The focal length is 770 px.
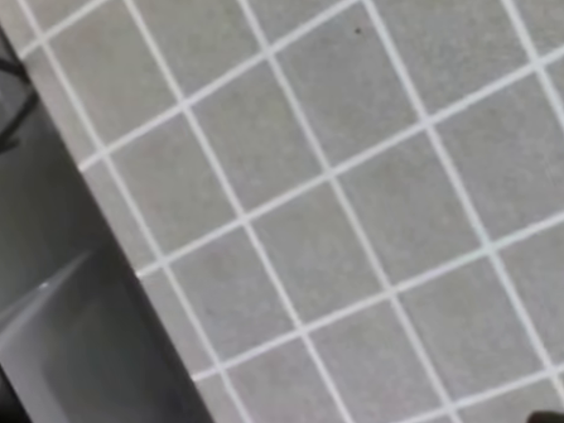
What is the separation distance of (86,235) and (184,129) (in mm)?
290

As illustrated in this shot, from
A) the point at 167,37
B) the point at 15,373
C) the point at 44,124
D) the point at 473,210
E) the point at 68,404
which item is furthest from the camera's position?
the point at 44,124

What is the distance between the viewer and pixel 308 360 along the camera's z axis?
0.301 meters

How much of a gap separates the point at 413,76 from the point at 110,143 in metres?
0.122

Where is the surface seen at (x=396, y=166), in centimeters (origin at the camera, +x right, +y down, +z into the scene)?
(4.1, -1.6, 27.7)

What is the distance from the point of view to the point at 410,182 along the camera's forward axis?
27.6 centimetres

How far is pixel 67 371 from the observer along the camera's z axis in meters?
0.397

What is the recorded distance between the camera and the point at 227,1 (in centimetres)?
28.6

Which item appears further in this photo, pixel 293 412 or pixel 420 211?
pixel 293 412

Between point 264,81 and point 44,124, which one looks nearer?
point 264,81

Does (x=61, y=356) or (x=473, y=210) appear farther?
(x=61, y=356)

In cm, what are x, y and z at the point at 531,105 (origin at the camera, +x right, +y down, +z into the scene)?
(8.1, -3.4, 25.4)

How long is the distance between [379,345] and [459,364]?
0.031 metres

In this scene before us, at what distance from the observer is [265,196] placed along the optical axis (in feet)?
0.966

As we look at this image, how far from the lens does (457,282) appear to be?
0.903 ft

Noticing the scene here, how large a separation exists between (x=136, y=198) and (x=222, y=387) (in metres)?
0.085

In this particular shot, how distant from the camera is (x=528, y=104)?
0.835ft

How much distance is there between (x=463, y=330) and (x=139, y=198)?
137 mm

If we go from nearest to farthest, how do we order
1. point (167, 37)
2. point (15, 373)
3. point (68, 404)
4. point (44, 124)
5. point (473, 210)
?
point (473, 210) < point (167, 37) < point (15, 373) < point (68, 404) < point (44, 124)

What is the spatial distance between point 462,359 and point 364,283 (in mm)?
46

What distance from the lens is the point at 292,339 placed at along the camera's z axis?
302 millimetres

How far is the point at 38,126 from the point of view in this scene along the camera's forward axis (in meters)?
0.539

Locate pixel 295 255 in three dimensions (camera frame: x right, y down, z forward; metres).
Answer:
(0.005, 0.017, 0.295)
